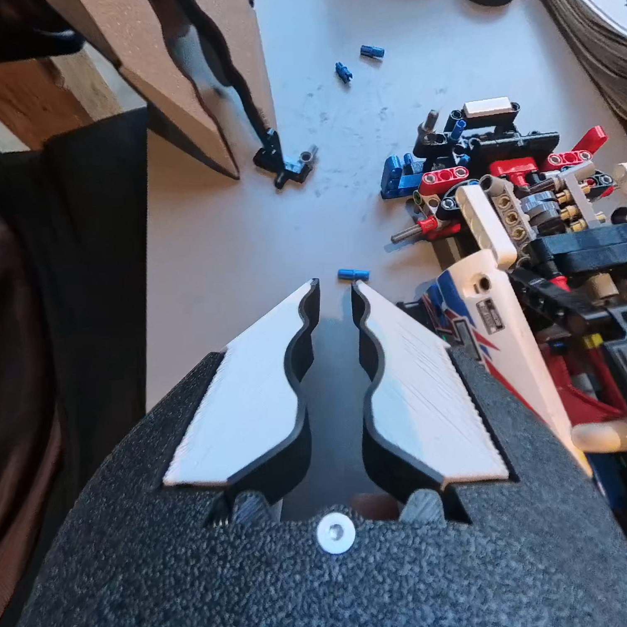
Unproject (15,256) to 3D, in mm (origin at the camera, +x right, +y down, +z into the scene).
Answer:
(-209, -40, 257)

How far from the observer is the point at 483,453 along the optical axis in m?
0.065

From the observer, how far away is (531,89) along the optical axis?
0.685 feet

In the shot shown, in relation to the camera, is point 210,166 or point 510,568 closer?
point 510,568

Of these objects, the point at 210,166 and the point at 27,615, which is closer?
the point at 27,615

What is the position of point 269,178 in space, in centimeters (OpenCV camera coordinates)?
(-2.3, -7.7, 19.5)

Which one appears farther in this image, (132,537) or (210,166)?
(210,166)

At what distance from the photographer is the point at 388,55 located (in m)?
0.224

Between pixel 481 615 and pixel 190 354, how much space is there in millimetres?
147

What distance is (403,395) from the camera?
0.079 m

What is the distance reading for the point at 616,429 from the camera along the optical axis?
0.277ft

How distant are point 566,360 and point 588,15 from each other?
0.765 ft

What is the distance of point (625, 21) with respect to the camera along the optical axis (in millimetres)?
193

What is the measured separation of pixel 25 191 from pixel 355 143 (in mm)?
287

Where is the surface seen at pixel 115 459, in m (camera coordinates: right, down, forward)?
(-0.039, 0.029, 0.069)

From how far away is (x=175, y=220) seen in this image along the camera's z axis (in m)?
0.189

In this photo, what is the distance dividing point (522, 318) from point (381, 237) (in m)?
0.088

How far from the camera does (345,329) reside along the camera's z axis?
0.163 meters

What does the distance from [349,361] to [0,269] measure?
24.1 centimetres

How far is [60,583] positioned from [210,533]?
0.87 inches

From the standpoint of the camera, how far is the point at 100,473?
0.067m
